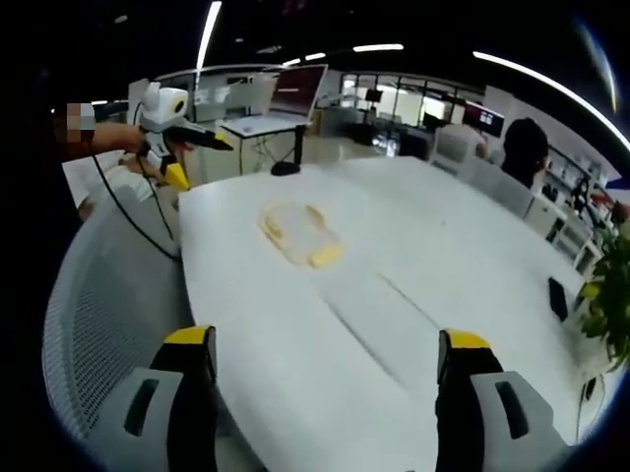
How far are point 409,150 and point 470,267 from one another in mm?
4415

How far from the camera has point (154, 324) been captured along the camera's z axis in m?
0.188

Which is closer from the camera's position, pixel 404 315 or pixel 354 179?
pixel 404 315

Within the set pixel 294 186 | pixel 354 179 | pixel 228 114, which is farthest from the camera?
pixel 228 114

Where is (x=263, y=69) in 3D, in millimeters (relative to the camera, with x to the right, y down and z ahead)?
(-1655, -4715, 4182)

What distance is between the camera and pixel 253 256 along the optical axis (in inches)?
13.37

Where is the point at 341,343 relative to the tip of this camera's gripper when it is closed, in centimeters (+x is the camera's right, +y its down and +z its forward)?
(1.1, 7.5, 10.8)

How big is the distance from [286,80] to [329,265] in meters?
0.845

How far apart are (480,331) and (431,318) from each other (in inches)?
4.02

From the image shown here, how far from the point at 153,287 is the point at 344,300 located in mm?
279

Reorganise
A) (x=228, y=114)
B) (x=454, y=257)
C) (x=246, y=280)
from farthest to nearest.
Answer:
(x=228, y=114) > (x=454, y=257) > (x=246, y=280)

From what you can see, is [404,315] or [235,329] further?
[404,315]

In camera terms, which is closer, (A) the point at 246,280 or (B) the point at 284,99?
(A) the point at 246,280

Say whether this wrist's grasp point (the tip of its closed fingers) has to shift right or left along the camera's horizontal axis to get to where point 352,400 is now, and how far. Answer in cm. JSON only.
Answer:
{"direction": "right", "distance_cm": 2.1}

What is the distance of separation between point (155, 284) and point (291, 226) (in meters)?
0.277

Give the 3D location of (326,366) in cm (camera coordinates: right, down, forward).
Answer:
(0.4, 14.8, 21.0)

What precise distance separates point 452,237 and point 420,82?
5.534 m

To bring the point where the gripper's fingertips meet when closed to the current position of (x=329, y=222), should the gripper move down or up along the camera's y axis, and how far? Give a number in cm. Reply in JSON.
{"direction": "up", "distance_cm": 9.0}

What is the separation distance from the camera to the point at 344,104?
15.922 ft

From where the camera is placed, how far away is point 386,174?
73.7 cm

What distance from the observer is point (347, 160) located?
0.827m

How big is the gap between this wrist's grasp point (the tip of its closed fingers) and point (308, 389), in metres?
0.127

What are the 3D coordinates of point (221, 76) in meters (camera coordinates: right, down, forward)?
(-2.673, -4.316, 3.762)

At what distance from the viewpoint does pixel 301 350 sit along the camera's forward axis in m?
0.223

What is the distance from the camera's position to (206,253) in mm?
333

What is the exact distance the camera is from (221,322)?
23.8 cm

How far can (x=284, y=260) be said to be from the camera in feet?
1.117
